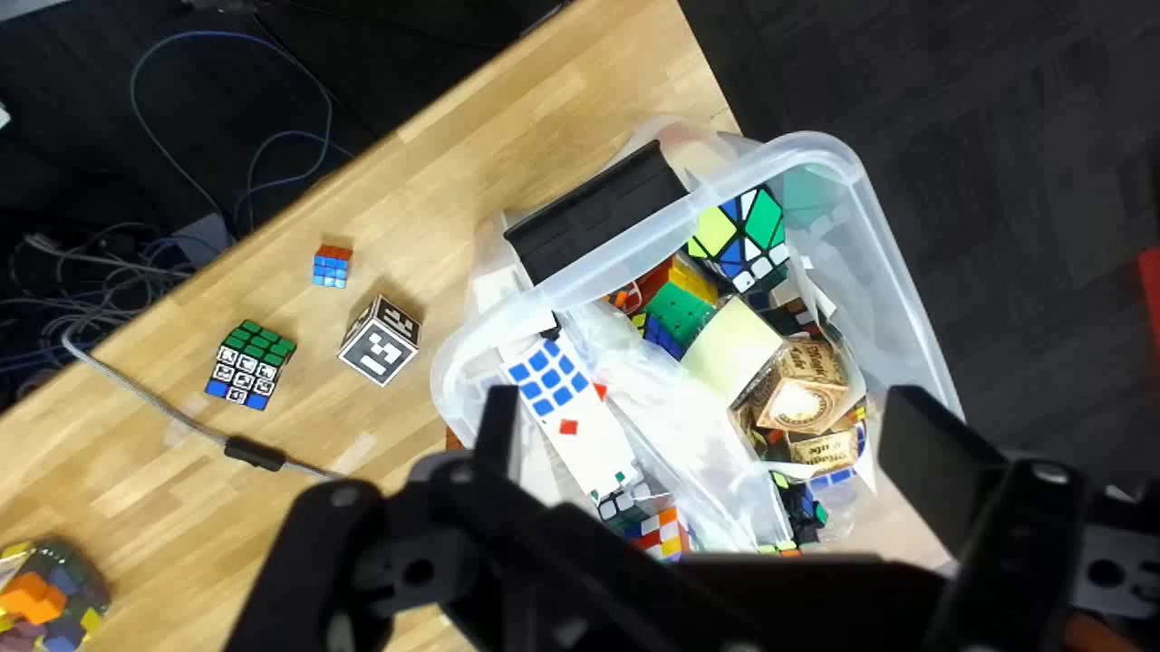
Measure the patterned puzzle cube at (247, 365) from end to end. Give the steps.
Physical span: about 7.5 cm
Opposite edges: (230, 400), (267, 329)
Span in the image = sqrt((267 - 230)^2 + (400 - 329)^2) = 80 px
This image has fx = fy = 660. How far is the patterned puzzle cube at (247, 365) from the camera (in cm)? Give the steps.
Distance from the camera = focal length * physical span / span in the image = 660 * 7.5 / 80 = 61.9 cm
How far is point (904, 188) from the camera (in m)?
1.500
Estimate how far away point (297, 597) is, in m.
0.086
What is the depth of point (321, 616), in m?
0.083
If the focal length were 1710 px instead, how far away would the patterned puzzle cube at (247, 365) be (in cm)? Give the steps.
Distance from the camera = focal length * physical span / span in the image = 1710 * 7.5 / 80 = 160.3 cm
